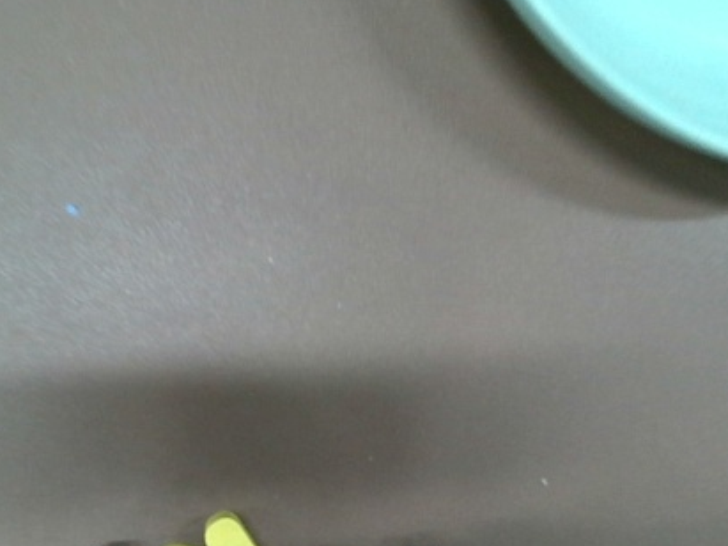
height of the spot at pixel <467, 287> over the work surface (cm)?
0.0

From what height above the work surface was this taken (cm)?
16.7

